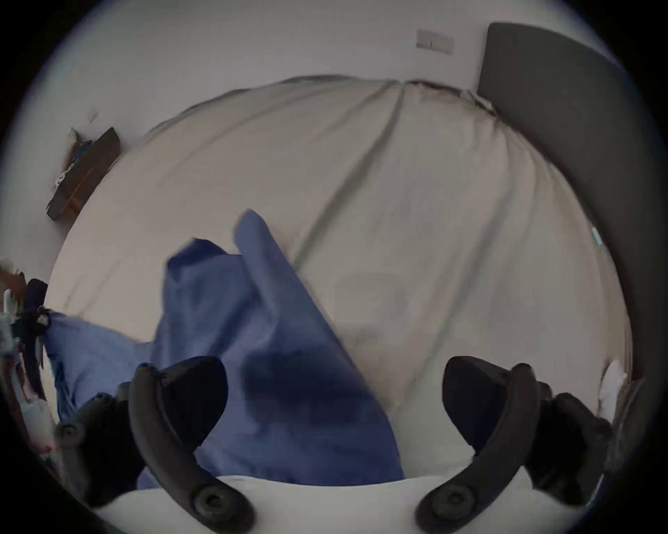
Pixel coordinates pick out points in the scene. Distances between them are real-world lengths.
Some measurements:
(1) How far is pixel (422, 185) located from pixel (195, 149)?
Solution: Around 438 mm.
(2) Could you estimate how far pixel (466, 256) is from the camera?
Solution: Around 154 mm.
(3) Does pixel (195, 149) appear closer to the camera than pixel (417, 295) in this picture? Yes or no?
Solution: No.
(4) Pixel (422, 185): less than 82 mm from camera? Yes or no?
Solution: No.
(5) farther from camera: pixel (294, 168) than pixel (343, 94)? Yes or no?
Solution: No.
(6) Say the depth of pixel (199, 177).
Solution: Around 240 mm.
